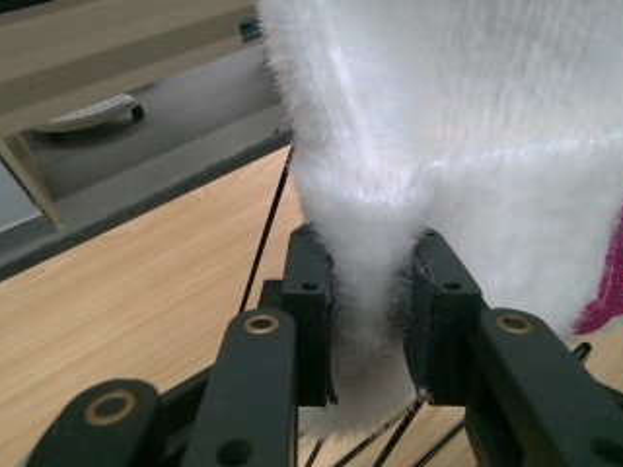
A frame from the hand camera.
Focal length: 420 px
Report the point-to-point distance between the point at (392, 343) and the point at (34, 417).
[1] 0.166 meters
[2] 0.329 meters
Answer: 2
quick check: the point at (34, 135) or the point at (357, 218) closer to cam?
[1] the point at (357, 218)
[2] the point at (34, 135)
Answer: 1
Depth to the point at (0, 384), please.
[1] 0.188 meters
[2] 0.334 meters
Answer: 2
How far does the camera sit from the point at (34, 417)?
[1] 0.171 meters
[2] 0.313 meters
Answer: 2
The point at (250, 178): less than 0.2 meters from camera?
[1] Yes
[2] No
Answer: 2
